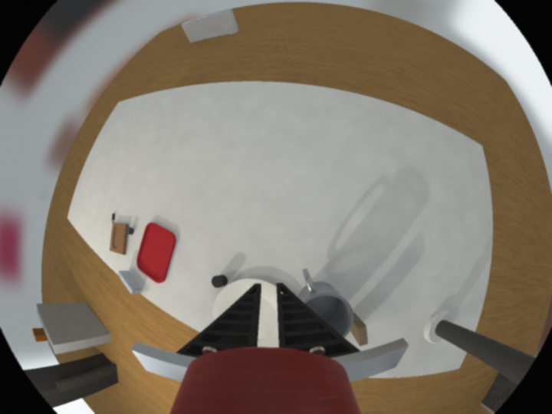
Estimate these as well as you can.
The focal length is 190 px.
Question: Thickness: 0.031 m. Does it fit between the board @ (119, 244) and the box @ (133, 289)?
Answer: yes

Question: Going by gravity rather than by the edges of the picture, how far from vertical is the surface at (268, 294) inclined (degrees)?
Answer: 74 degrees

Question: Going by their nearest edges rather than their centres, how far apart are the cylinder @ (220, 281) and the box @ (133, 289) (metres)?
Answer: 0.269 m

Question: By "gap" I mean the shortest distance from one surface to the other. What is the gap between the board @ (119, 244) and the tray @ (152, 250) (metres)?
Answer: 0.074 m

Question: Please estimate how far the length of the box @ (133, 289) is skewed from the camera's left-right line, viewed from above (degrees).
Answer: 32 degrees

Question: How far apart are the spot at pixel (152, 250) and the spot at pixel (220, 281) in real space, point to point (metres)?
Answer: 0.244 m

